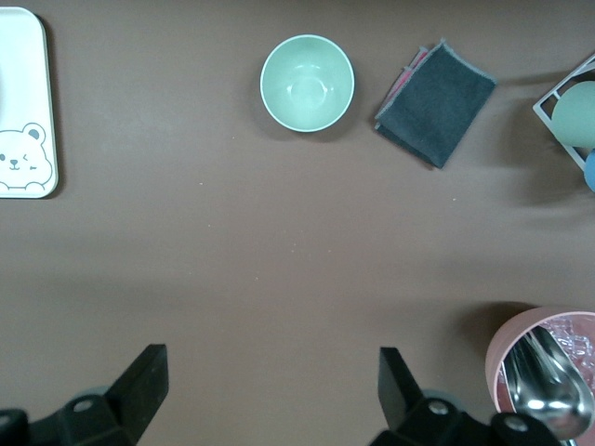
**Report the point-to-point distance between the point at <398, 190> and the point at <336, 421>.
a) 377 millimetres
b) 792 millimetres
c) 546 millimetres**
a) 377 millimetres

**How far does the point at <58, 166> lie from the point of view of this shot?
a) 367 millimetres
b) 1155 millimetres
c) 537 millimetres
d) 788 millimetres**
c) 537 millimetres

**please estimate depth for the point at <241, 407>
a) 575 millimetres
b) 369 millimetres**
a) 575 millimetres

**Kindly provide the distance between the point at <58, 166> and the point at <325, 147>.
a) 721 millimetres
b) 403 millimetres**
b) 403 millimetres

